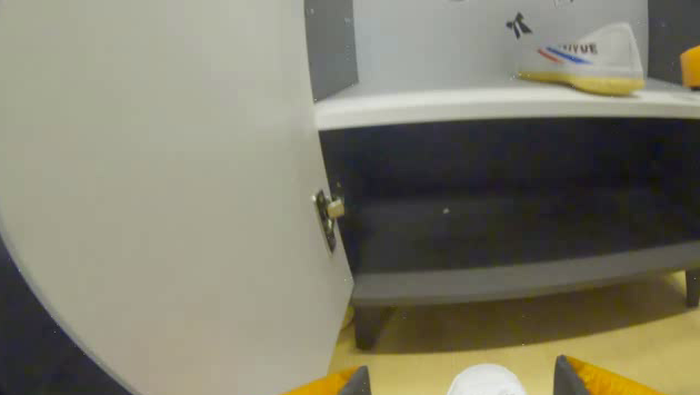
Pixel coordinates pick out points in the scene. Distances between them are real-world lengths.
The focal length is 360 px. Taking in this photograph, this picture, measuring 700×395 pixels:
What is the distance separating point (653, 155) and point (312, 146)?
53.4cm

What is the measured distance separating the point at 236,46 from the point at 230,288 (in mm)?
148

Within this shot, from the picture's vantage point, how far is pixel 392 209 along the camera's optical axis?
53.0 centimetres

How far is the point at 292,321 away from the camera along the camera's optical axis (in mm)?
242

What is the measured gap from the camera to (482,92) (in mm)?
304

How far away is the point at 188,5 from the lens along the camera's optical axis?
0.437 feet

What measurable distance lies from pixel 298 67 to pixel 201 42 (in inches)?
4.71

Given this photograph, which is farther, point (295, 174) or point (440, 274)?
point (440, 274)

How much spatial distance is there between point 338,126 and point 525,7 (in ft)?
1.209

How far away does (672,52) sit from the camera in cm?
31.1

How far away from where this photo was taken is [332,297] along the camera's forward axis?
1.055ft

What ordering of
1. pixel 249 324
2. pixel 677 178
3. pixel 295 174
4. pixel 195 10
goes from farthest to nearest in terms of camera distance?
pixel 677 178 > pixel 295 174 > pixel 249 324 > pixel 195 10

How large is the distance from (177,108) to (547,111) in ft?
0.861

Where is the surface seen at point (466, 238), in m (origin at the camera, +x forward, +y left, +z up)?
(0.430, -0.146, -0.060)

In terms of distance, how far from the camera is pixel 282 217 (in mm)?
243

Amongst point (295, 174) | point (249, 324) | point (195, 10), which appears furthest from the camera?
point (295, 174)

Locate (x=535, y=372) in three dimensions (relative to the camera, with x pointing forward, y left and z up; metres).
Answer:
(0.320, -0.194, -0.233)

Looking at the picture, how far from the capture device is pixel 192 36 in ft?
0.470

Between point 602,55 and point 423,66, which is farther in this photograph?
point 423,66

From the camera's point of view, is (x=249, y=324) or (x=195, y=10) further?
(x=249, y=324)

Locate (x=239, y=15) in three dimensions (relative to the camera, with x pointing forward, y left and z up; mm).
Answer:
(176, 73, 116)

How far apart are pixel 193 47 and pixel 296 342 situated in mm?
221

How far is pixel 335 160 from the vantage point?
0.349 meters
